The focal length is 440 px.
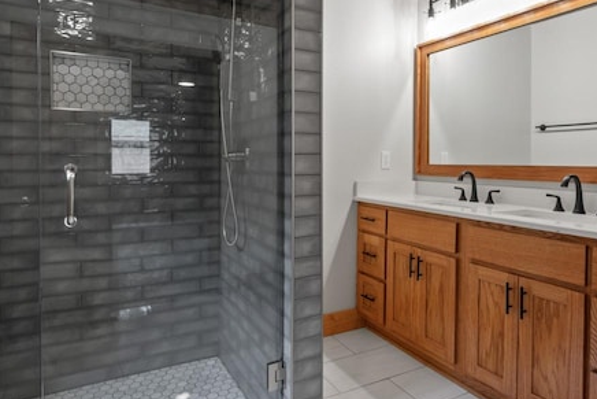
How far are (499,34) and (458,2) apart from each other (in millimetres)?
432

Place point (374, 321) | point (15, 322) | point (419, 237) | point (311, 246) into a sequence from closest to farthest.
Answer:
point (311, 246) < point (15, 322) < point (419, 237) < point (374, 321)

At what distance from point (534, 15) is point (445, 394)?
2.16m

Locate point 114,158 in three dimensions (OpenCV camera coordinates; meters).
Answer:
(-0.88, -0.20, 2.12)

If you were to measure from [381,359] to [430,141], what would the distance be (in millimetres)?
1551

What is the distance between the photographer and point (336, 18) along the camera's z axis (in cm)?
291

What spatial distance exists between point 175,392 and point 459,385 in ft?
4.74

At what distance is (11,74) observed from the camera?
6.59 feet

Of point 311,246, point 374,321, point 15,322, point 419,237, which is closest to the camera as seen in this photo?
point 311,246

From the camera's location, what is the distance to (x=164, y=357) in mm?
2281

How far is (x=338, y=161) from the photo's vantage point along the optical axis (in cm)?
299

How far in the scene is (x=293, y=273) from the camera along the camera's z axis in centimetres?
173

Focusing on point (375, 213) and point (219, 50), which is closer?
point (219, 50)

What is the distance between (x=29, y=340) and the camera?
2114 millimetres

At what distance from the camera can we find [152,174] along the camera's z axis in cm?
224

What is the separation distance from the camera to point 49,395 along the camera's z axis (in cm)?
203

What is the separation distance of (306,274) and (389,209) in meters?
1.15

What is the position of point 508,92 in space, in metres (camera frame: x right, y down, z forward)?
(1.32, -0.67, 2.65)

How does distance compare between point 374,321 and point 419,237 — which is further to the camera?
point 374,321

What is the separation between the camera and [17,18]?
78.3 inches

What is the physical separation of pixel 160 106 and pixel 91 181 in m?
0.49

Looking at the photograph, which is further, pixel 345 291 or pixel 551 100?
pixel 345 291

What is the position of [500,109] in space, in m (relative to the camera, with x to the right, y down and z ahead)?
(1.29, -0.58, 2.70)
